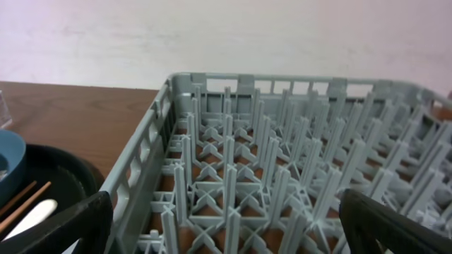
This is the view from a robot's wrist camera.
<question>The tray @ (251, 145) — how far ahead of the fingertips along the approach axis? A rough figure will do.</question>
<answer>Approx. 28cm.</answer>
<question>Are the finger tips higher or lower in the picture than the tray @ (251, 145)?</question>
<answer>Lower.</answer>
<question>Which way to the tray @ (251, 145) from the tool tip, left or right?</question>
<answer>Right.</answer>
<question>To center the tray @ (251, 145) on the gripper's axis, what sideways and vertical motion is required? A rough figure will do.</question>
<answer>Right 5cm, down 13cm.</answer>
